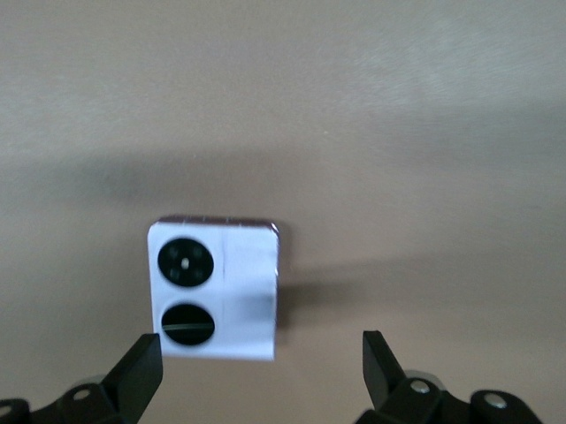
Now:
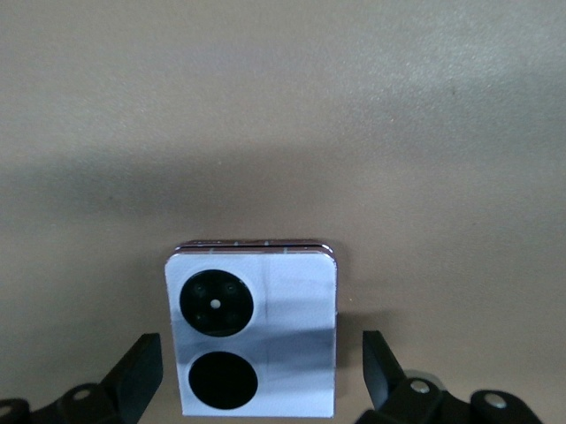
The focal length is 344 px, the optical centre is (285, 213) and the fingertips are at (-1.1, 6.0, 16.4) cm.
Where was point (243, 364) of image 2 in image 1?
[204, 312]
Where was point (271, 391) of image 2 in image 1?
[226, 335]
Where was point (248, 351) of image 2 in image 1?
[208, 302]
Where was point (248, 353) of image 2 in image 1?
[209, 304]
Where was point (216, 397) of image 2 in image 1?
[182, 338]
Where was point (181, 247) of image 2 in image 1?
[161, 219]
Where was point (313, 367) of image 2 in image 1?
[258, 318]
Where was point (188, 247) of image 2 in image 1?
[166, 219]
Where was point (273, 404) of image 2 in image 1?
[227, 346]
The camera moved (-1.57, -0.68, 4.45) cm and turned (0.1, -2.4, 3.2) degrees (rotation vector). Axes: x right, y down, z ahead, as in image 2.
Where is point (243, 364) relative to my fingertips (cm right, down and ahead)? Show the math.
In image 1: (204, 312)
Lens distortion: small
Without the rotation = (204, 312) rotated by (-0.1, 2.4, -3.2) degrees = (225, 316)
Parallax in y = 316 - 364 = -48 px
Pixels from centre = 316 - 213 = 103 px
Depth = (focal length × move down - pixels from centre × move ahead) / parallax = (344 × (-0.68) - 103 × 4.45) / (-48) = (-233.92 - 458.35) / (-48) = -692.27 / (-48) = 14.4 cm
Right of the camera = (x - centre x) × depth / focal length = (243 - 285) × 14.4 / 344 = -1.8 cm
Down from the camera = (y - centre y) × depth / focal length = (364 - 213) × 14.4 / 344 = 6.3 cm
From the fingertips = (right, down, depth) - fingertips = (-1.8, 6.3, 14.4) - (-1.1, 6.0, 16.4) = (-0.7, 0.3, -2.0) cm
Would the fingertips close on that exact spot? yes
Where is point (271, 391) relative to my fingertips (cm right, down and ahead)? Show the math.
In image 1: (226, 335)
Lens distortion: small
Without the rotation = (226, 335) rotated by (-0.1, 2.4, -3.2) degrees = (248, 338)
Parallax in y = 338 - 391 = -53 px
Pixels from centre = 338 - 213 = 125 px
Depth = (focal length × move down - pixels from centre × move ahead) / parallax = (344 × (-0.68) - 125 × 4.45) / (-53) = (-233.92 - 556.25) / (-53) = -790.17 / (-53) = 14.9 cm
Right of the camera = (x - centre x) × depth / focal length = (271 - 285) × 14.9 / 344 = -0.6 cm
Down from the camera = (y - centre y) × depth / focal length = (391 - 213) × 14.9 / 344 = 7.7 cm
From the fingertips = (right, down, depth) - fingertips = (-0.6, 7.7, 14.9) - (-1.1, 6.0, 16.4) = (0.5, 1.7, -1.5) cm
Would the fingertips close on that exact spot? maybe
